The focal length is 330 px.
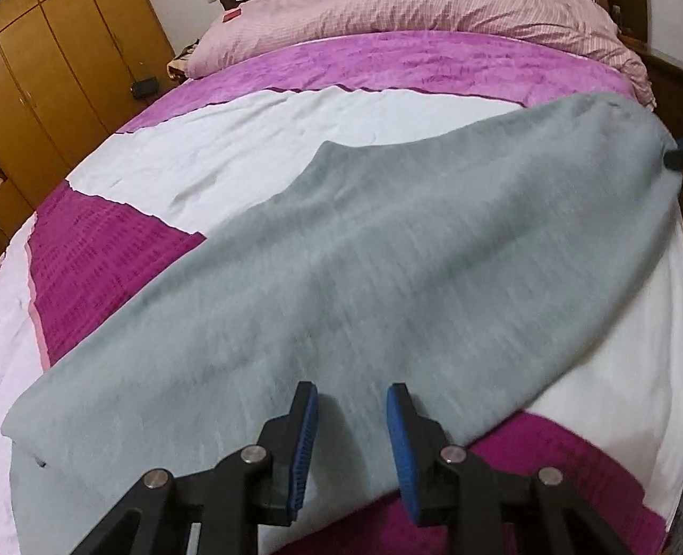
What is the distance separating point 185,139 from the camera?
436 mm

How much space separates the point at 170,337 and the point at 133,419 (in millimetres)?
51

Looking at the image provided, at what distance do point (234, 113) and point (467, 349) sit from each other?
47.2 centimetres

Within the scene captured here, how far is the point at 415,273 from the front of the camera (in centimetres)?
14.5

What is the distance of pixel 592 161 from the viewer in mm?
161

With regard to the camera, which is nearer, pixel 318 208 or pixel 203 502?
pixel 203 502

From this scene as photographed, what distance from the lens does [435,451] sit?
0.077m

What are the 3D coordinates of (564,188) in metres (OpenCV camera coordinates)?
(0.130, -0.056, 0.155)

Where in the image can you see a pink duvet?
(416, 10)

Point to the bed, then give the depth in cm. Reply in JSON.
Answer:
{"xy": [113, 255], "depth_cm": 28.3}

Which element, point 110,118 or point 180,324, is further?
point 110,118

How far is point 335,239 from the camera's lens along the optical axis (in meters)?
0.177

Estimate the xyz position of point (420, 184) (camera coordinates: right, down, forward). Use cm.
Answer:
(5.0, -6.0, 19.9)

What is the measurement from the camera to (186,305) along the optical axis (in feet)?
0.585

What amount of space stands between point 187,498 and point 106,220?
0.417 metres

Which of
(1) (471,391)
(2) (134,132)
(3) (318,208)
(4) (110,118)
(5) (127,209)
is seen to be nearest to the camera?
(1) (471,391)

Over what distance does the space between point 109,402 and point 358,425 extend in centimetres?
14.2

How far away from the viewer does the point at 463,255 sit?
0.476ft

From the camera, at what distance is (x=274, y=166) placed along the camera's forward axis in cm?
28.2
